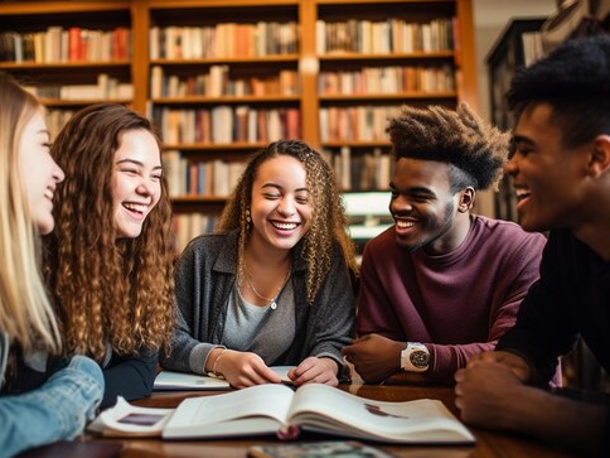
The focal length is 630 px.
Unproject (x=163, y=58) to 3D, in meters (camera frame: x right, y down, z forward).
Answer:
(-0.94, -1.13, 4.12)

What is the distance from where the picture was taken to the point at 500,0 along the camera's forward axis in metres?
5.30

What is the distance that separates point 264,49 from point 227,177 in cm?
88

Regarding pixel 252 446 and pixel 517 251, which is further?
pixel 517 251

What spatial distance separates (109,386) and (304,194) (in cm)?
84

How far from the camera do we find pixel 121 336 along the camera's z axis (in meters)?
1.36

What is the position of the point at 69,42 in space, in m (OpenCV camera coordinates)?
(-1.61, -1.28, 4.21)

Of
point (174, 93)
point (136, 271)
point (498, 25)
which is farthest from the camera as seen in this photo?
point (498, 25)

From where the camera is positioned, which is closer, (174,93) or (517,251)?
(517,251)

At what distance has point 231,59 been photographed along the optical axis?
413cm

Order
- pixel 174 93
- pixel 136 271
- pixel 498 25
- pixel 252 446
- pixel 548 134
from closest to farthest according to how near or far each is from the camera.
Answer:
1. pixel 252 446
2. pixel 548 134
3. pixel 136 271
4. pixel 174 93
5. pixel 498 25

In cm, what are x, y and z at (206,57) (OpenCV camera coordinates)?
(-66, -115, 415)

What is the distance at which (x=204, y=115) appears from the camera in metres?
4.20

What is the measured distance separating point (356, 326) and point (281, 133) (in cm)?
256

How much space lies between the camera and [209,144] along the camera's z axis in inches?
163

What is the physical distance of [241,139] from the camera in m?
4.19

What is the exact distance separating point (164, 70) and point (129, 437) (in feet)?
12.0

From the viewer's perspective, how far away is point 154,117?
4.18 meters

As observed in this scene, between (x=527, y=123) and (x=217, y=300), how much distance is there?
98 cm

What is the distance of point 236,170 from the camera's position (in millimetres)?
4200

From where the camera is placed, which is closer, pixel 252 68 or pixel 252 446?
pixel 252 446

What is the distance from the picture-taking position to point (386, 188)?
4169 millimetres

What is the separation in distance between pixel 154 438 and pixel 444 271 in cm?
102
